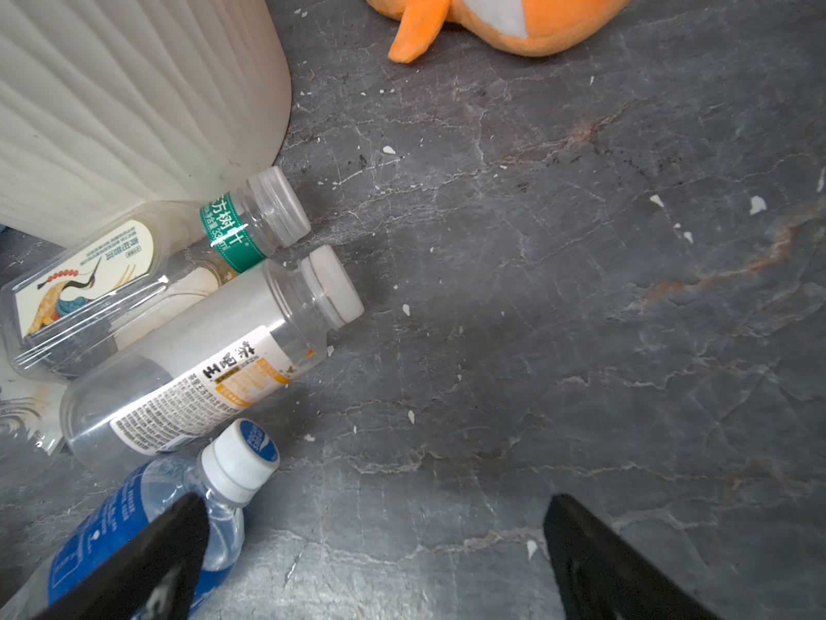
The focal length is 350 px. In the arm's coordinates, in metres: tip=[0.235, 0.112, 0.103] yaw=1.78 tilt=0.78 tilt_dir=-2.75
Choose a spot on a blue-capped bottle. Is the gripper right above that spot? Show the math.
Blue-capped bottle: at (233, 466)
Going straight down, the gripper lands at: (407, 466)
Gap right in the image ≈ -0.073 m
Gap up in the image ≈ 0.004 m
Image right, in the arm's axes = (cos(yaw), sin(yaw)) = (cos(1.78), sin(1.78)) = (-0.208, 0.978)
Image up, in the arm's axes = (-sin(yaw), cos(yaw)) = (-0.978, -0.208)
Move = gap right × image right + gap up × image up = -0.073 × (-0.208, 0.978) + 0.004 × (-0.978, -0.208) = (0.011, -0.072) m
New position = tip + move = (0.235, 0.112) + (0.011, -0.072) = (0.246, 0.040) m
Length of the move = √(0.011² + (-0.072)²) = 0.073 m
Lined up (within 0.02 m)? 0.073 ≥ 0.02, so no
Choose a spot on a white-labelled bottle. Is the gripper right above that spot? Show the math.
White-labelled bottle: at (250, 339)
Going straight down, the gripper lands at: (407, 466)
Gap right in the image ≈ -0.064 m
Gap up in the image ≈ 0.055 m
Image right, in the arm's axes = (cos(yaw), sin(yaw)) = (cos(1.78), sin(1.78)) = (-0.208, 0.978)
Image up, in the arm's axes = (-sin(yaw), cos(yaw)) = (-0.978, -0.208)
Move = gap right × image right + gap up × image up = -0.064 × (-0.208, 0.978) + 0.055 × (-0.978, -0.208) = (-0.040, -0.074) m
New position = tip + move = (0.235, 0.112) + (-0.040, -0.074) = (0.195, 0.038) m
Length of the move = √((-0.040)² + (-0.074)²) = 0.084 m
Lined up (within 0.02 m)? 0.084 ≥ 0.02, so no
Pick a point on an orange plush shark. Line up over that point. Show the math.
Orange plush shark: at (525, 27)
Going straight down, the gripper lands at: (407, 466)
Gap right in the image ≈ 0.074 m
Gap up in the image ≈ 0.206 m
Image right, in the arm's axes = (cos(yaw), sin(yaw)) = (cos(1.78), sin(1.78)) = (-0.208, 0.978)
Image up, in the arm's axes = (-sin(yaw), cos(yaw)) = (-0.978, -0.208)
Move = gap right × image right + gap up × image up = 0.074 × (-0.208, 0.978) + 0.206 × (-0.978, -0.208) = (-0.217, 0.030) m
New position = tip + move = (0.235, 0.112) + (-0.217, 0.030) = (0.018, 0.142) m
Length of the move = √((-0.217)² + 0.030²) = 0.219 m
Lined up before the move (within 0.02 m)? 0.219 ≥ 0.02, so no
